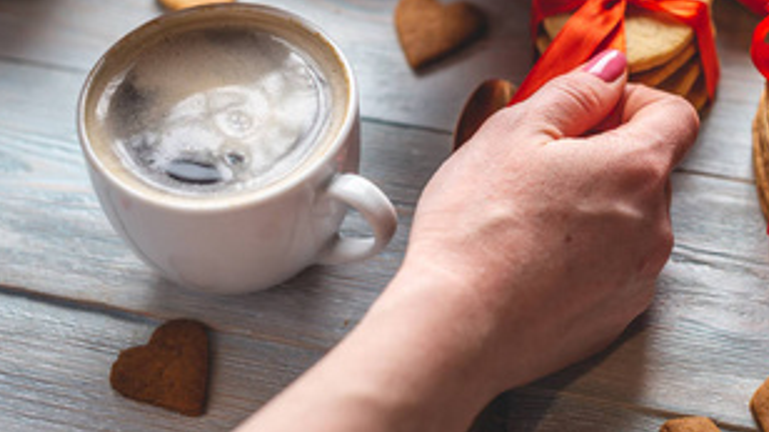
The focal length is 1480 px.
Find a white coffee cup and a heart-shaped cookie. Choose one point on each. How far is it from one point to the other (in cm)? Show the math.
White coffee cup: pixel (230, 148), depth ~ 43.2 cm
Heart-shaped cookie: pixel (168, 368), depth ~ 45.4 cm
Difference across the image ~ 7.2 cm
Depth difference = 45.4 - 43.2 = 2.2 cm
Straight-line distance = sqrt(difference across the image**2 + depth difference**2) = sqrt(7.2**2 + 2.2**2) = 7.5 cm
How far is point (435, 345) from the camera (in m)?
0.401
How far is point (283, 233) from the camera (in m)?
0.430
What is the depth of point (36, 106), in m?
0.521
